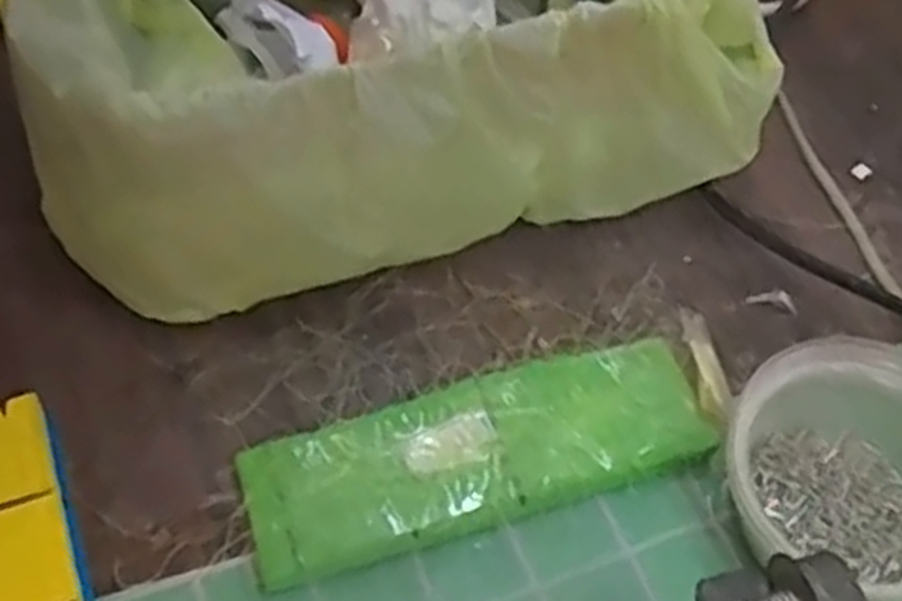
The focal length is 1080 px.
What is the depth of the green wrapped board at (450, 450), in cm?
42.3
